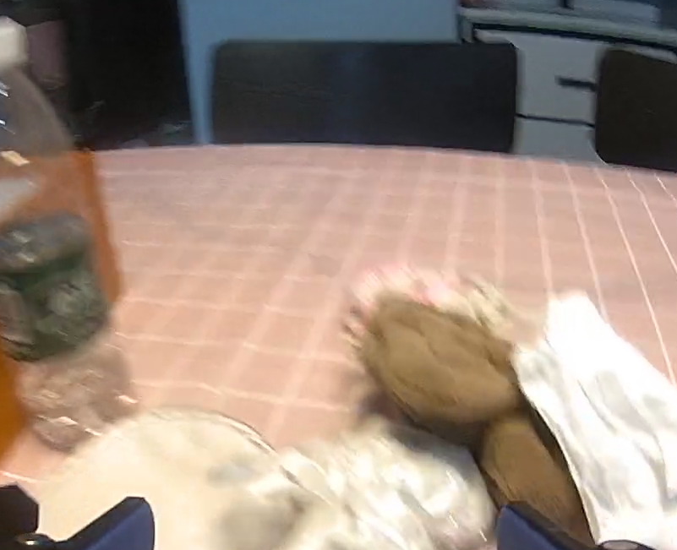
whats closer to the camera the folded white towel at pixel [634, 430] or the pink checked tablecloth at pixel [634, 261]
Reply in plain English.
Between the pink checked tablecloth at pixel [634, 261] and the folded white towel at pixel [634, 430], the nearer to the camera turns out to be the folded white towel.
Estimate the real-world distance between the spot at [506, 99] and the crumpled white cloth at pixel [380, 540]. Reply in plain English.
As the crow flies, the spot at [506, 99] to the crumpled white cloth at pixel [380, 540] is 677mm.
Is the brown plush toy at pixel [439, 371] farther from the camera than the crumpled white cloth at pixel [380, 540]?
yes
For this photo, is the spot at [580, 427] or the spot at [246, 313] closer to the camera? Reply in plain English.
In the depth comparison of the spot at [580, 427] and the spot at [246, 313], the closer one is the spot at [580, 427].
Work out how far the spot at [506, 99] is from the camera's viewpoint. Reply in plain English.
From where the picture was taken, the spot at [506, 99] is about 768mm away.
